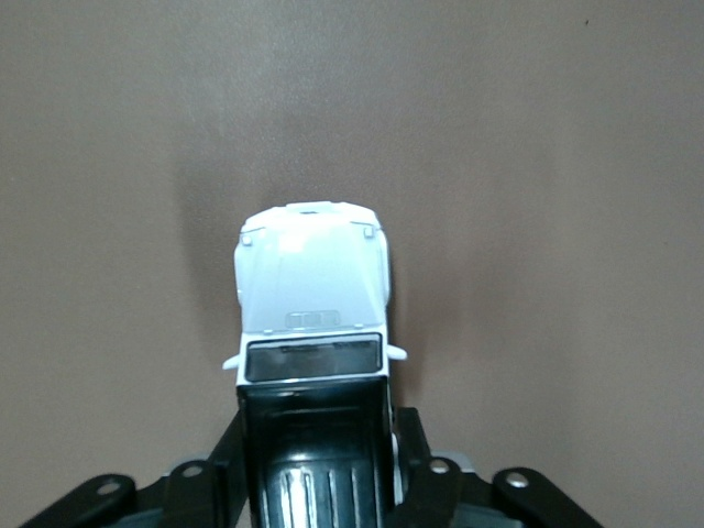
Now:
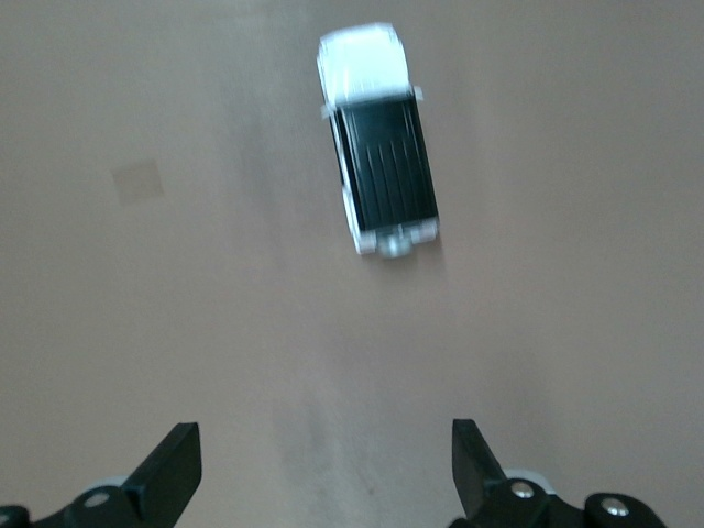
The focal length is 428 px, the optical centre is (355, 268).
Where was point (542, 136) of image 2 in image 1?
[573, 378]
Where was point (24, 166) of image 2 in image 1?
out of view
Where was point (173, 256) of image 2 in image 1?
out of view
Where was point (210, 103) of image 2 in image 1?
[49, 258]
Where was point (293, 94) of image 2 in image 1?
[185, 261]
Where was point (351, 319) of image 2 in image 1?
out of view
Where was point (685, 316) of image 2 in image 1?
out of view
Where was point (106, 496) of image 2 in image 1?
on the gripper
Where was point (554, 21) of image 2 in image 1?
[626, 201]
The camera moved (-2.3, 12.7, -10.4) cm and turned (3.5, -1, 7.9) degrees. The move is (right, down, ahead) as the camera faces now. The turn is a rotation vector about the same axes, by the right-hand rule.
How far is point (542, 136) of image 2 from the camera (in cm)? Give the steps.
In image 1: (573, 378)
Lens distortion: small
With the camera's turn undone = (573, 378) rotated by (-3.5, 1, -7.9) degrees = (601, 375)
Disparity in y = 375 - 136 = 239 px
Pixels from centre = 375 - 268 = 107 px
Depth = (focal length * move down - pixels from centre * move ahead) / disparity = (428 * 12.7 - 107 * (-10.4)) / 239 = (5435.6 - (-1112.8)) / 239 = 6548.4 / 239 = 27.4 cm
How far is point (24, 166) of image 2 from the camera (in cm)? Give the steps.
In image 1: out of view, so can't triangulate
Depth by eye ≈ 27.0 cm
